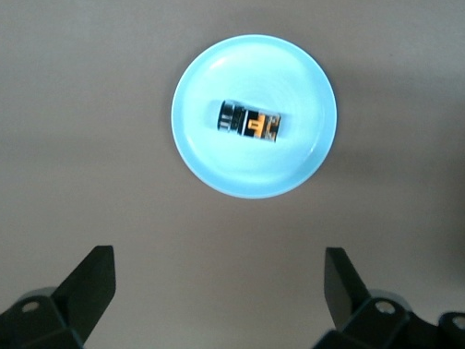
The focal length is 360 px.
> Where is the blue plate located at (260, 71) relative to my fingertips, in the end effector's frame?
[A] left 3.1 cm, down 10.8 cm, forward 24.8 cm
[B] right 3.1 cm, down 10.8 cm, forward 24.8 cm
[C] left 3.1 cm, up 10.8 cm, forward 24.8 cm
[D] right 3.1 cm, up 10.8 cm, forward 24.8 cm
D
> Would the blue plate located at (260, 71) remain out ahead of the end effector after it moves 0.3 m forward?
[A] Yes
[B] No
B
